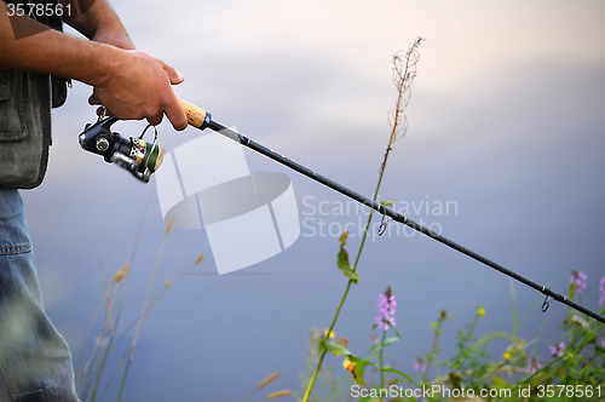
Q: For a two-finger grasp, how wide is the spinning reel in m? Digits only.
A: 0.064
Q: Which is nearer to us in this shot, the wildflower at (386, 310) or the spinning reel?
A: spinning reel
